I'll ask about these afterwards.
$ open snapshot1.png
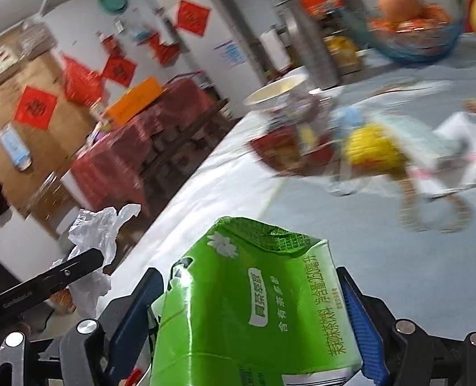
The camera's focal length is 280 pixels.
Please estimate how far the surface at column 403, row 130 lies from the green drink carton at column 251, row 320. 22.1 cm
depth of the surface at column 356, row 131 25.8 cm
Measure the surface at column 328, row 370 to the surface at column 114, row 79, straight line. 289.6 cm
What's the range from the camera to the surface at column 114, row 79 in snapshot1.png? 238.9 cm
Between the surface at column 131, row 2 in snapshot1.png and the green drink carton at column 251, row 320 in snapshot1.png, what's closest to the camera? the green drink carton at column 251, row 320 in snapshot1.png
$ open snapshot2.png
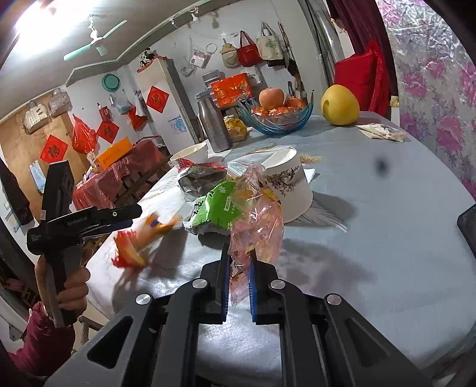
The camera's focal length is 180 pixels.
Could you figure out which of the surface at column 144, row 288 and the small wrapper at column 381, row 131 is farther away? the small wrapper at column 381, row 131
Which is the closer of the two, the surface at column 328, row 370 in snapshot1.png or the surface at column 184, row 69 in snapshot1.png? the surface at column 328, row 370 in snapshot1.png
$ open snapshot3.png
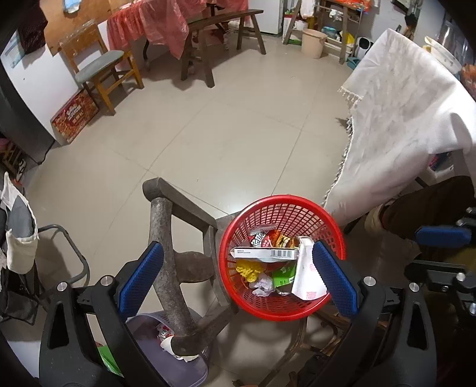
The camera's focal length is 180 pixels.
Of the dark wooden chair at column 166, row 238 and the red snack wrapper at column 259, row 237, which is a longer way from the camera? the red snack wrapper
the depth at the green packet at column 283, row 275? 29.6 cm
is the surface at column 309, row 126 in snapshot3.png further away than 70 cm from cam yes
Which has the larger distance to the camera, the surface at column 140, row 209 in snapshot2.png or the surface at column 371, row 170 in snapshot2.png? the surface at column 371, row 170 in snapshot2.png
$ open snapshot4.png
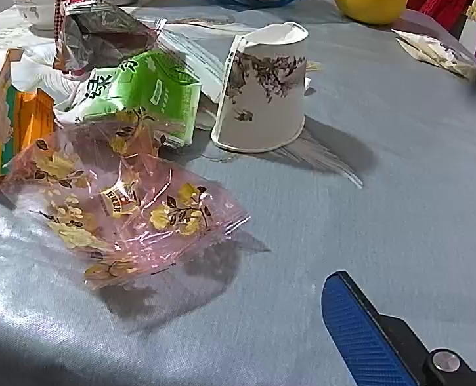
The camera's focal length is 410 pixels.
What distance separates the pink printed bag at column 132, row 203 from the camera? 21.4 cm
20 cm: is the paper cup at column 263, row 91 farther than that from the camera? yes
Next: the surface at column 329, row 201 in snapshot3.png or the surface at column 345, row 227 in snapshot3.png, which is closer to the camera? the surface at column 329, row 201 in snapshot3.png
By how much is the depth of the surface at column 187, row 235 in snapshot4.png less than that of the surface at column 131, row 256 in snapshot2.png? 3.9 cm
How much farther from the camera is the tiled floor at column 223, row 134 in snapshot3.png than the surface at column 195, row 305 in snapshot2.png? 87.3 cm
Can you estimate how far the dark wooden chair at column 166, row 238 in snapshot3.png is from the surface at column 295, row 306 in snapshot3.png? 23.2 cm
